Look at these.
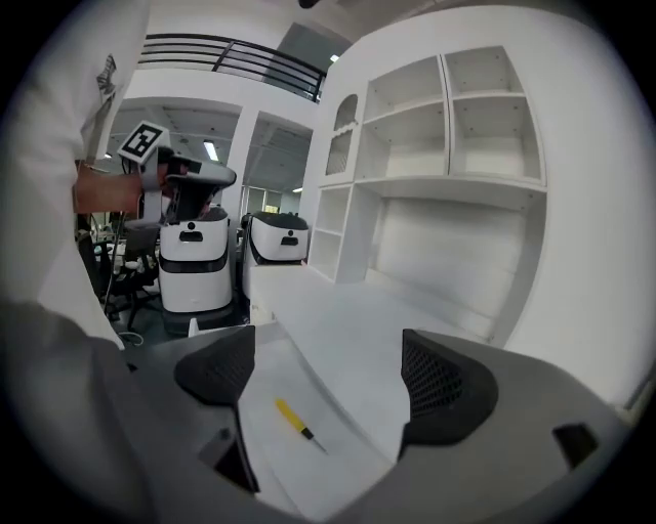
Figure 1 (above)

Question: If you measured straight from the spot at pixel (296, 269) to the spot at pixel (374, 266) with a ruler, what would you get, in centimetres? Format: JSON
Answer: {"result_cm": 47.1}

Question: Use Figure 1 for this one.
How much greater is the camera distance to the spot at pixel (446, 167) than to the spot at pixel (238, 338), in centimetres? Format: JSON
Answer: {"result_cm": 29.3}

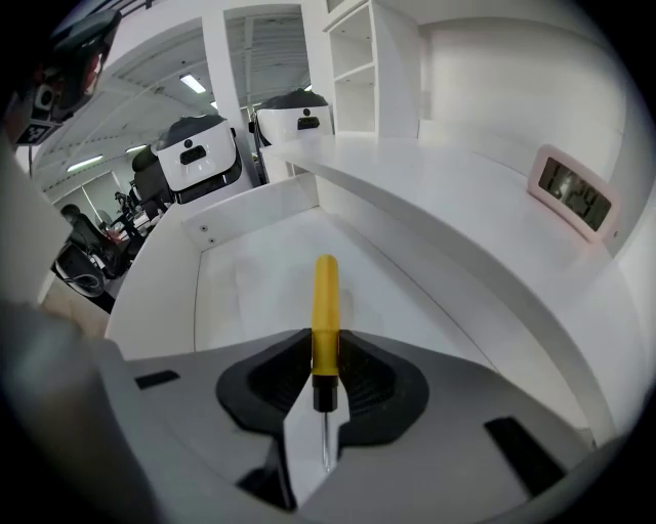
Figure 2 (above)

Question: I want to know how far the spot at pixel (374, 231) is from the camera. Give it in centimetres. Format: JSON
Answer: {"result_cm": 21.1}

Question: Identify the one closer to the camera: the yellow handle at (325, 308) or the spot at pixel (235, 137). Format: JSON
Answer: {"result": "yellow handle at (325, 308)"}

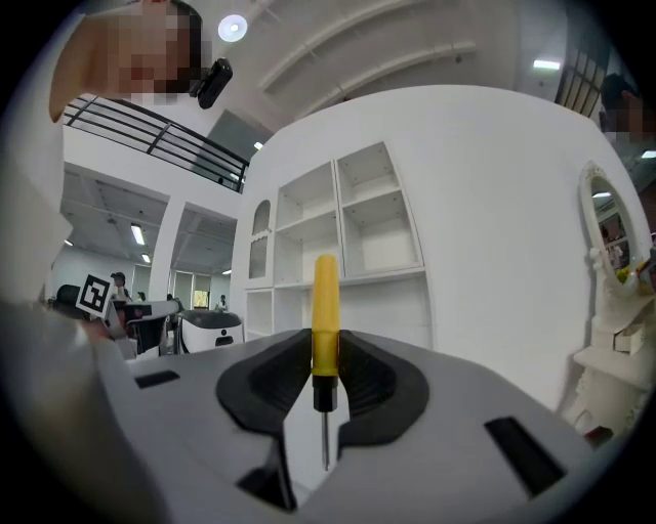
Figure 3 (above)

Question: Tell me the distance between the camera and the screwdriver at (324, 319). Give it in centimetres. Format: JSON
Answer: {"result_cm": 11.1}

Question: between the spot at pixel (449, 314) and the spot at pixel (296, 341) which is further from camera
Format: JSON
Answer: {"result": "spot at pixel (449, 314)"}

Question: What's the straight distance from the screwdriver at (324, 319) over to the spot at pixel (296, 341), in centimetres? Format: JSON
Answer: {"result_cm": 2.8}

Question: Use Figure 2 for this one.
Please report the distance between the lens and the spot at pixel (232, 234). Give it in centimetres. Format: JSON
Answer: {"result_cm": 28.8}

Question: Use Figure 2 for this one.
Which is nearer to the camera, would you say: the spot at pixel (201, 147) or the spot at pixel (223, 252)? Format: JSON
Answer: {"result": "spot at pixel (223, 252)"}

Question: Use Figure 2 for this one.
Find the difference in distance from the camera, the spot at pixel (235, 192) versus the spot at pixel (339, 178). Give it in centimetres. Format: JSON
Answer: {"result_cm": 78.3}

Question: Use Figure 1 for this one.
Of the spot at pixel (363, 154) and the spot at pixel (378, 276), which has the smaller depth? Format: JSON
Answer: {"result": "spot at pixel (363, 154)"}

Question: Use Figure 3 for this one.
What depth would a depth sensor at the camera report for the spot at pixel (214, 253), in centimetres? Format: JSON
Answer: {"result_cm": 385.1}

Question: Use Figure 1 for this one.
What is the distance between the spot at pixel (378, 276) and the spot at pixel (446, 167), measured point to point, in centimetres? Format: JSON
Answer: {"result_cm": 61.4}

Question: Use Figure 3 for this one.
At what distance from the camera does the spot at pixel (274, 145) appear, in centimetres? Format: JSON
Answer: {"result_cm": 189.9}

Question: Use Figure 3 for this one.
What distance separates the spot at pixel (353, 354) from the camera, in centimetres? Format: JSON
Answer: {"result_cm": 8.8}

